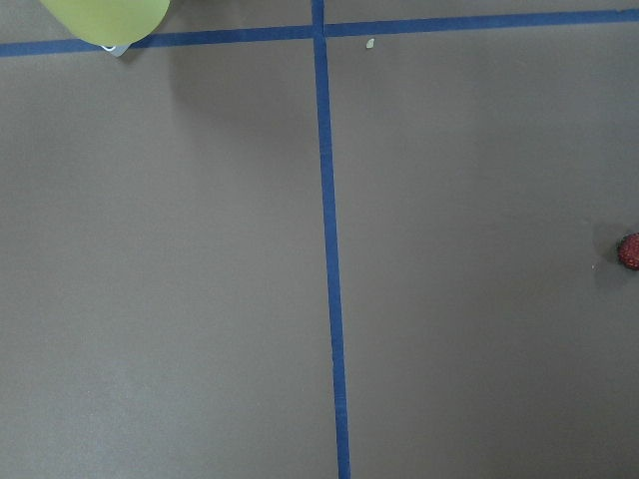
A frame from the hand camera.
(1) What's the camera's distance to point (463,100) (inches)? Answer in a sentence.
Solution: From where the picture was taken, point (463,100) is about 14.4 inches away.
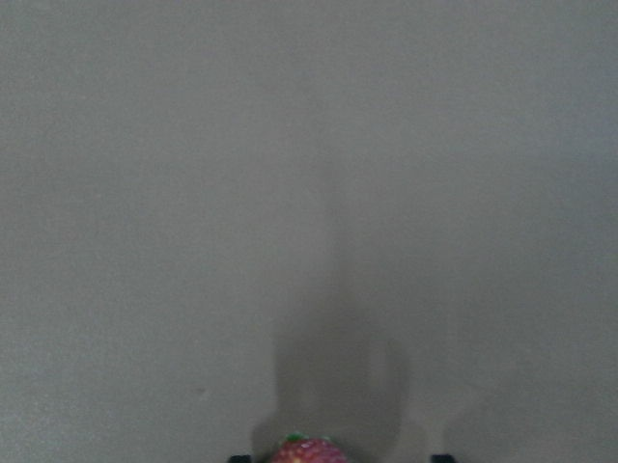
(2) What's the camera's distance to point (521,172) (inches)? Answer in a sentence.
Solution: From where the picture was taken, point (521,172) is about 5.8 inches away.
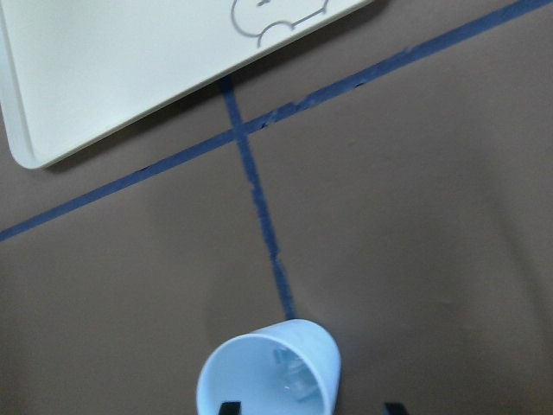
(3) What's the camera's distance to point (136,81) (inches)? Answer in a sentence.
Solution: From where the picture was taken, point (136,81) is about 13.8 inches away.
